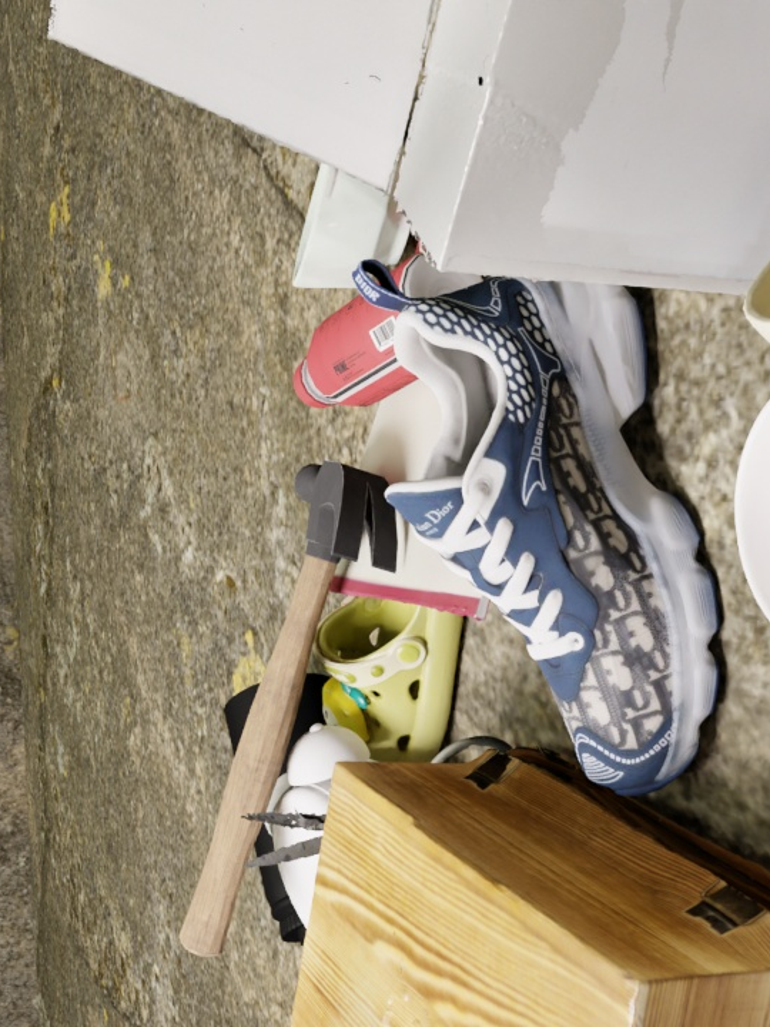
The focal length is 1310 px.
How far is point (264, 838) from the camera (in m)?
0.917
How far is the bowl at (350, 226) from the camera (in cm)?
82.2
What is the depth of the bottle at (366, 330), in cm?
81.3
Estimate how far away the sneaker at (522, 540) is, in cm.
60.8
